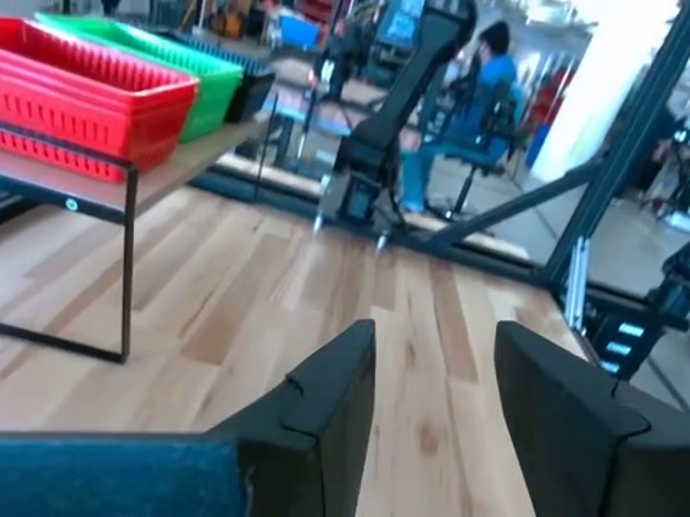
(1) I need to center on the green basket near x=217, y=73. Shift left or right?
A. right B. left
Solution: B.
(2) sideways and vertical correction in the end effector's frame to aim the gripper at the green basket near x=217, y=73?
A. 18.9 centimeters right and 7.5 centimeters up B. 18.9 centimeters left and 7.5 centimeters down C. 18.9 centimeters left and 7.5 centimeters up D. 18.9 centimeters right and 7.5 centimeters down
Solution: C.
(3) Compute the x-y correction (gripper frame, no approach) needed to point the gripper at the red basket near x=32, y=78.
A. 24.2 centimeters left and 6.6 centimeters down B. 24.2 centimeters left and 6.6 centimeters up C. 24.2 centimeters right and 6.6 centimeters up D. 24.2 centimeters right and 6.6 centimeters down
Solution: B.
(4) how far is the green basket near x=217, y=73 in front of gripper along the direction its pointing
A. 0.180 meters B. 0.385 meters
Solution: B.
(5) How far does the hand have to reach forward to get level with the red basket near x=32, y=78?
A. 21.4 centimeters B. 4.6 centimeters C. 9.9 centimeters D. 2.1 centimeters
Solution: A.
